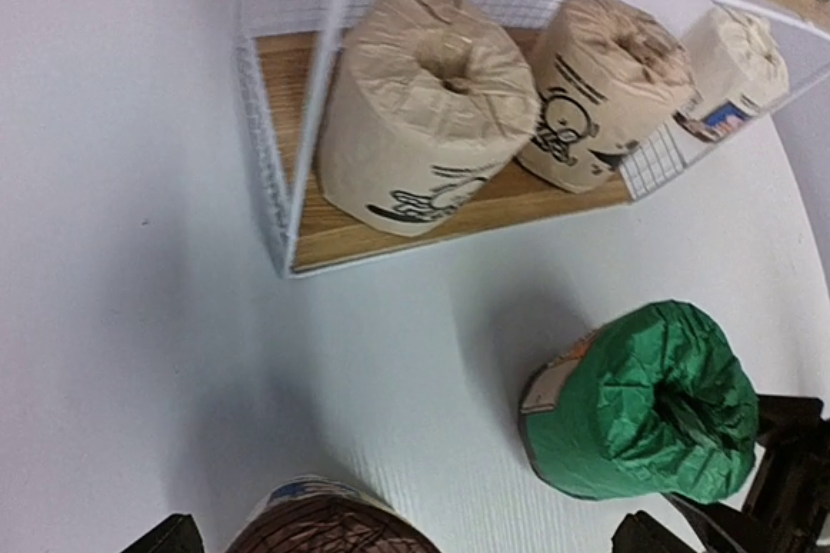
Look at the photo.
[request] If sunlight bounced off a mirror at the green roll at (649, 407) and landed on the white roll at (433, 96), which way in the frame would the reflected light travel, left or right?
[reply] left
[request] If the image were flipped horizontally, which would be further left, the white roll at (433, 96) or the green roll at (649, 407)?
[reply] the green roll
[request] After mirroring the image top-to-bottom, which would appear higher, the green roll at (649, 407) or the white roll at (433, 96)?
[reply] the green roll
